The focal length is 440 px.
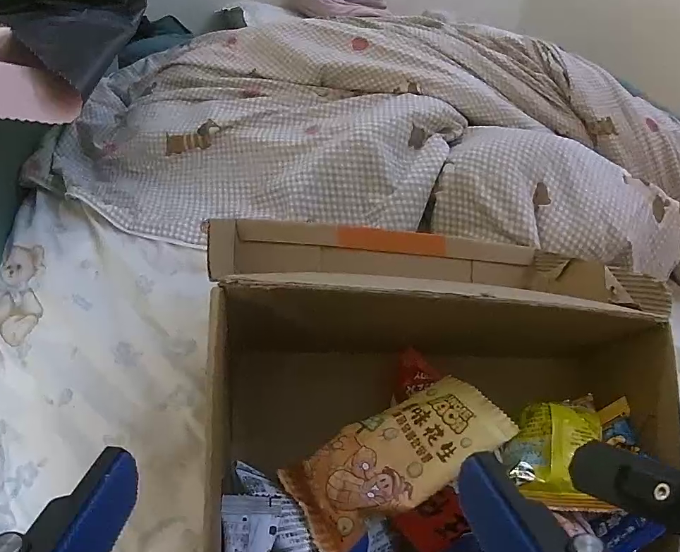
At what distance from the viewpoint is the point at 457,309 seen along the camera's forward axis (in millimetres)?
210

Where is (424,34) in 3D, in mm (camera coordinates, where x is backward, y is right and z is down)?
(-615, 142, -391)

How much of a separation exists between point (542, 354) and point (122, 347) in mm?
336

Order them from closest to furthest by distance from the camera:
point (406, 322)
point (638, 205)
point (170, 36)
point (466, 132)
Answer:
point (406, 322) → point (638, 205) → point (466, 132) → point (170, 36)

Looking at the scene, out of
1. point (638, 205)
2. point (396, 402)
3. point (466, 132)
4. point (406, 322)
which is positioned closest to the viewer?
point (406, 322)

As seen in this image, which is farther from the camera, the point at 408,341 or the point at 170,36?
the point at 170,36

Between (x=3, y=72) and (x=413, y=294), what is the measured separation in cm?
43.5

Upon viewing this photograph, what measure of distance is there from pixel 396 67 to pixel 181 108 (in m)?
0.291

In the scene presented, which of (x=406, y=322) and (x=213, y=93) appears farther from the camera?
(x=213, y=93)

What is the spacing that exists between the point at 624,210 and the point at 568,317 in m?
0.282

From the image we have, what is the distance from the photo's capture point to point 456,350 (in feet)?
0.924

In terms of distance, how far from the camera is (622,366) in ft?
0.870

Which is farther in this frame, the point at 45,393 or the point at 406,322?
the point at 45,393

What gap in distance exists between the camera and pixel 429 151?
48.0 centimetres

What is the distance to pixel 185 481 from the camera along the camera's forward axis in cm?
25.5

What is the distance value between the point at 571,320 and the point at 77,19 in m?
0.612

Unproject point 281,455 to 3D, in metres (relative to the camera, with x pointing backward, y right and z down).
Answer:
(-0.245, -0.034, 0.108)

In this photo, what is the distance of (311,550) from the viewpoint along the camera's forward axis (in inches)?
6.64

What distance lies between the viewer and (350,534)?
0.169 meters

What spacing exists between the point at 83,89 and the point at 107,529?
0.425m

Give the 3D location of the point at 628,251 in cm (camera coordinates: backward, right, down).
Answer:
(-40.1, 31.7, -3.8)

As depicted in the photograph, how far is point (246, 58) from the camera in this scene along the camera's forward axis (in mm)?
558

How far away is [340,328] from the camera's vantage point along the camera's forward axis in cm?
23.1
